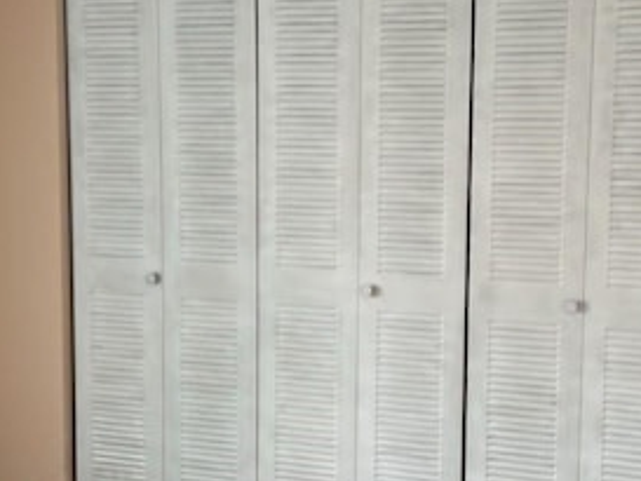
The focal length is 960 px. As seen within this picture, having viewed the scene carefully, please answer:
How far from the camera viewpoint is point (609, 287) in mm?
2941

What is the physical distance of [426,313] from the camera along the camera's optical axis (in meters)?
3.19

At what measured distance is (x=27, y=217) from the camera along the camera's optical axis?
375 centimetres

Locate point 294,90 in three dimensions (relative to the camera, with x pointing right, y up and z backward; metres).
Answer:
(-0.08, 0.51, -3.32)

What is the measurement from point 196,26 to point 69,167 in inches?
29.1

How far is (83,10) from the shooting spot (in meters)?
3.61

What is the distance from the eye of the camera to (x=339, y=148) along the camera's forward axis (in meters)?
3.27

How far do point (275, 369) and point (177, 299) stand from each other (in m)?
0.46

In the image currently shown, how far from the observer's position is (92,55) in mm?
3618

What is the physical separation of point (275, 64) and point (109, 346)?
48.9 inches

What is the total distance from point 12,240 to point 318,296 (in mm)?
1254

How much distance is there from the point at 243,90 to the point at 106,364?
3.83 ft

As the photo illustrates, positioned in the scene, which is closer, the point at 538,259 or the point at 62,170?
the point at 538,259

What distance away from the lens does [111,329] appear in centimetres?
369

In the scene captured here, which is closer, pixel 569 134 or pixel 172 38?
pixel 569 134

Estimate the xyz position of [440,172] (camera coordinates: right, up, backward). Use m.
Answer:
(0.40, 0.22, -3.14)

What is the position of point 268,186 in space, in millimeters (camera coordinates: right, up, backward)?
(-175, 188, -3389)

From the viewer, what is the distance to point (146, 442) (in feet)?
12.0

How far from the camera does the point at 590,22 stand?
9.53ft

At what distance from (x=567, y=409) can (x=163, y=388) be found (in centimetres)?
149
